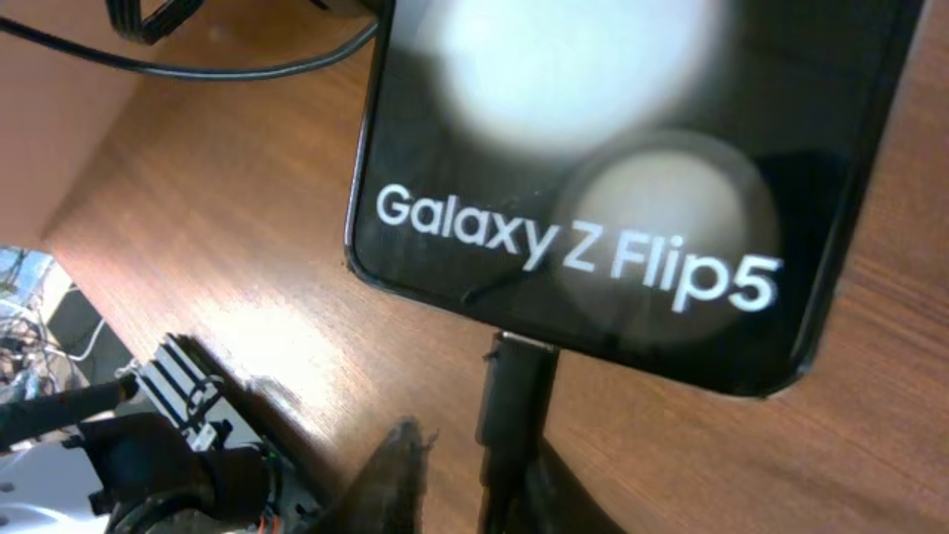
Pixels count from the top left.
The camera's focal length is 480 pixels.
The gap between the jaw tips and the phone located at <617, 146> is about 2.4 in.
